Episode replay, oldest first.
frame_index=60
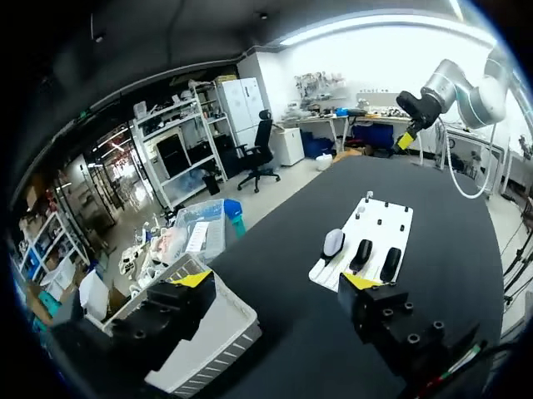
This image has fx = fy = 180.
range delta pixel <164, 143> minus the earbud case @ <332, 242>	195 cm
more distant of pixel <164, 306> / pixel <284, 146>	pixel <284, 146>
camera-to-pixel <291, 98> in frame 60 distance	339 cm
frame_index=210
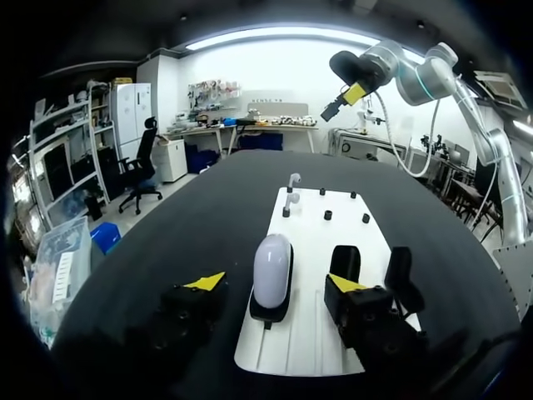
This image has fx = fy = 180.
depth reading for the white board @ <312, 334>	11 cm
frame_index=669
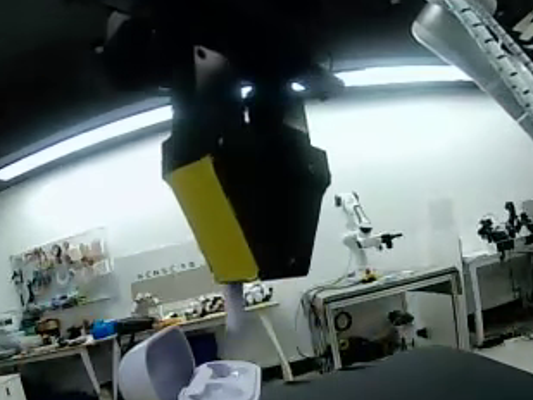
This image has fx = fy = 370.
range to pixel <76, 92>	304 cm
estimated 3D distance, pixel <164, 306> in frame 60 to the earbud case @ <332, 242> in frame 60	29 cm
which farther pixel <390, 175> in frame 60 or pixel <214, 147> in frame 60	pixel <214, 147> in frame 60
